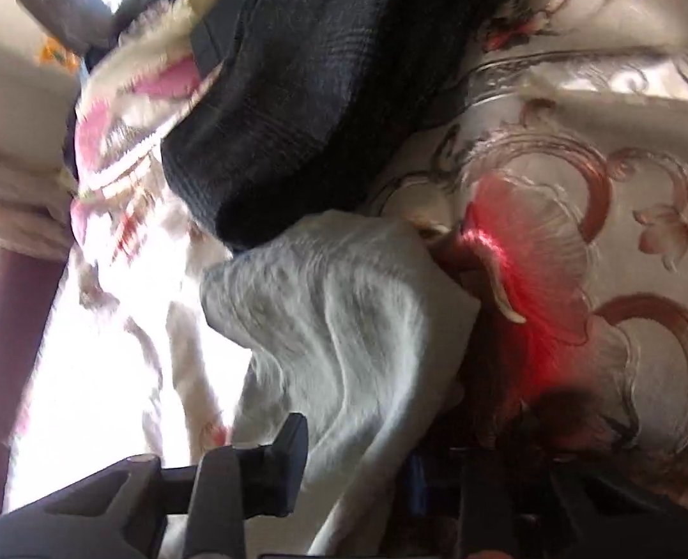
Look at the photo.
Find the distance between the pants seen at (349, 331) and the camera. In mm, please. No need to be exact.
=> ~131 mm
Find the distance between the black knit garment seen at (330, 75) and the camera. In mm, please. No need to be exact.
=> ~200 mm
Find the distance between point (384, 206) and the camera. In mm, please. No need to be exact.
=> ~196 mm
